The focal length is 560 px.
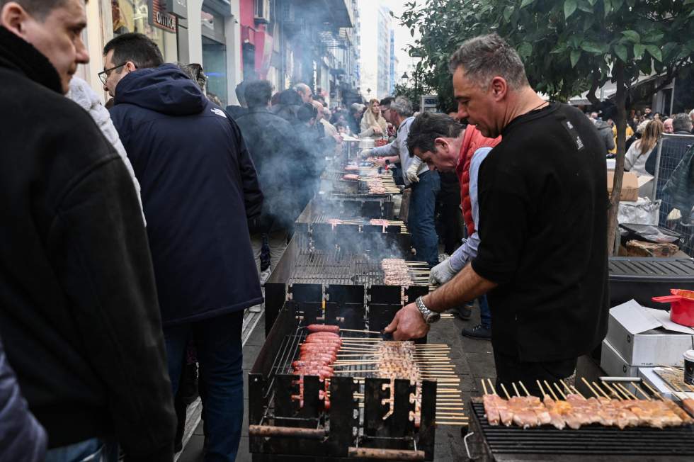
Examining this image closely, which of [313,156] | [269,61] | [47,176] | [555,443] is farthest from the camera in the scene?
[269,61]

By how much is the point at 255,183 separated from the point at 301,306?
1.21 meters

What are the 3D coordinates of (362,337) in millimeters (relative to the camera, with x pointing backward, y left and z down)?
(-4457, -121, 849)

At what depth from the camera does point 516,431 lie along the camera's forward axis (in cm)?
244

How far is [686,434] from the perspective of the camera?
2.44 metres

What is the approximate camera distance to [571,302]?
8.80 feet

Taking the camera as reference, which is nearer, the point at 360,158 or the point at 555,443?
the point at 555,443

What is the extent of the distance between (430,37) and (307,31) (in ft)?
40.6

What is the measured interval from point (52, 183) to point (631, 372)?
12.9 feet

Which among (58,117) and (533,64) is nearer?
(58,117)

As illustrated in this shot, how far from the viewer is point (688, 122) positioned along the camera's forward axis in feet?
34.8

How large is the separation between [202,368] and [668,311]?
3613 mm

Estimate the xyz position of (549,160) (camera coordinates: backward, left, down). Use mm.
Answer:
(-2539, -920, -320)

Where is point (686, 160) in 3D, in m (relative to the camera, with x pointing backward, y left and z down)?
(-7.14, -4.33, -0.90)

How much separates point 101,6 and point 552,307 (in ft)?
20.1

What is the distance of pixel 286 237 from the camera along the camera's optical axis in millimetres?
8891

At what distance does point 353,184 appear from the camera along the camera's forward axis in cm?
966

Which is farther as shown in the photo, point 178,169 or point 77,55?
point 178,169

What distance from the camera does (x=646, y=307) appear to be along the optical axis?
4.55 metres

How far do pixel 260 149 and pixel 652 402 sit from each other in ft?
18.7

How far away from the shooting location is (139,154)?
10.0 ft

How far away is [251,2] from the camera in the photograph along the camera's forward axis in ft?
48.0

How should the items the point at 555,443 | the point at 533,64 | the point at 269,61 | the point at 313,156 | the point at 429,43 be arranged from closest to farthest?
the point at 555,443 < the point at 533,64 < the point at 313,156 < the point at 429,43 < the point at 269,61
